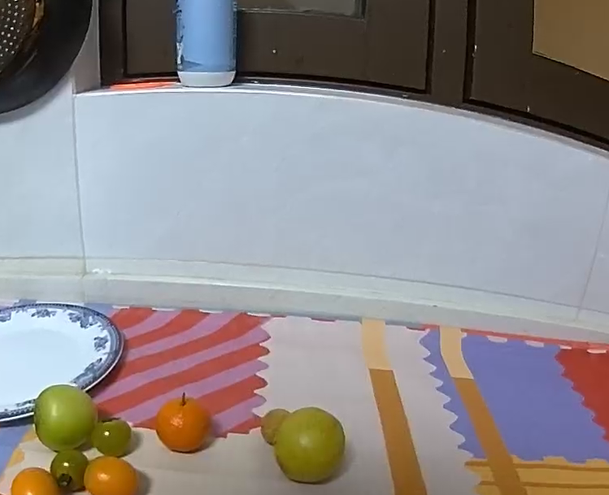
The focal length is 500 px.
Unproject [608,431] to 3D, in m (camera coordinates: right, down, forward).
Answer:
(0.316, 0.156, 0.416)

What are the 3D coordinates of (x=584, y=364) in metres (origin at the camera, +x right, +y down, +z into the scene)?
(0.337, 0.112, 0.520)

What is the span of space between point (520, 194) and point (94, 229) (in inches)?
18.09

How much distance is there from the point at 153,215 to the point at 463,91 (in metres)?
0.376

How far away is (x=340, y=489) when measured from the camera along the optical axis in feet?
1.027

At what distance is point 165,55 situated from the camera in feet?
1.720

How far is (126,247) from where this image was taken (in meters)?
0.524

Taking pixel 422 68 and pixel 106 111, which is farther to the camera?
pixel 422 68

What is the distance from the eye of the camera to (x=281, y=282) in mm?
534

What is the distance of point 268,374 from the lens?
0.443 m

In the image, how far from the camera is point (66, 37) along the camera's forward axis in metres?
0.428

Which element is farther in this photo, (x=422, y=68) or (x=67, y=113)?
(x=422, y=68)

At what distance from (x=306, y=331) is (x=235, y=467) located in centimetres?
20.9

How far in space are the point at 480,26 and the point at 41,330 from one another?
1.946 feet

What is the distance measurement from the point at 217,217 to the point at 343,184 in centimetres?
13.3

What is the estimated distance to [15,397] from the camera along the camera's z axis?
361 millimetres

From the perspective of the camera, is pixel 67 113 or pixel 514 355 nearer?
pixel 67 113

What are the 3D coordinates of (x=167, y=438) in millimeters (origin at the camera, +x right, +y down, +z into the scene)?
(-95, 132, 323)

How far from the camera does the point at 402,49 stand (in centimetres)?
52.7

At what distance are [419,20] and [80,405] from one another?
20.14 inches

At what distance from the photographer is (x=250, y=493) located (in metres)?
0.299
